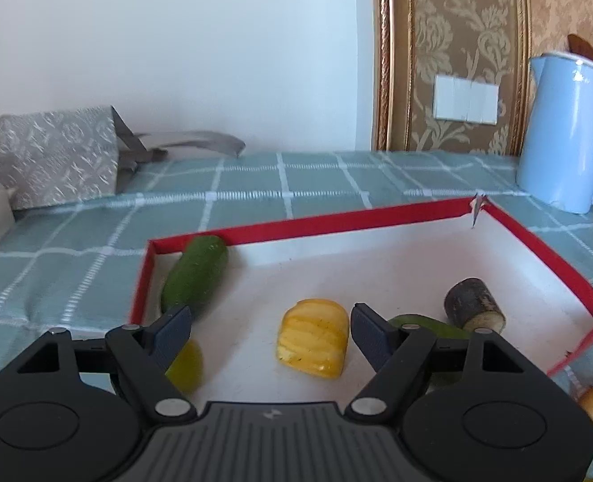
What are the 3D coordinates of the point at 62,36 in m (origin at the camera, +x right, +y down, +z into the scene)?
(-0.499, -0.442, 0.485)

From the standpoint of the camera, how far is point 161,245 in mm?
245

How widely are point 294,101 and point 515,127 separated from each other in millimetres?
528

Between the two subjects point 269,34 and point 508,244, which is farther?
point 269,34

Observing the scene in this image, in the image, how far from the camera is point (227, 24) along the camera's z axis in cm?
55.0

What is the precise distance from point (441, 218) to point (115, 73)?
2.167 feet

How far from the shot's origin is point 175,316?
12.1cm

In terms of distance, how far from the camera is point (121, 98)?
58.7 centimetres

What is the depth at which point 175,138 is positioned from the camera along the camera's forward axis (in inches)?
19.14

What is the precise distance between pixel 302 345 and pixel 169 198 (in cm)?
27.9

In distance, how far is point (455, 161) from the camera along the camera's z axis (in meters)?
0.526

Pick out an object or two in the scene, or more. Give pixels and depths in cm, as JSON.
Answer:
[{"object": "patterned bag", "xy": [47, 155], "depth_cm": 34.1}]

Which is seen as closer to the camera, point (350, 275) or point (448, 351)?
point (448, 351)

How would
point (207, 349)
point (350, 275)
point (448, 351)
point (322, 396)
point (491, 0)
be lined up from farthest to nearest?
point (491, 0) → point (350, 275) → point (207, 349) → point (322, 396) → point (448, 351)

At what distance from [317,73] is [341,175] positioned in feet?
1.003

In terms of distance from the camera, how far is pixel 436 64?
55.5cm

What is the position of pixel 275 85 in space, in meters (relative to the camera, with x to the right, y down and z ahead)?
(-0.039, -0.315, 0.627)

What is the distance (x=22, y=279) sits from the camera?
237 mm
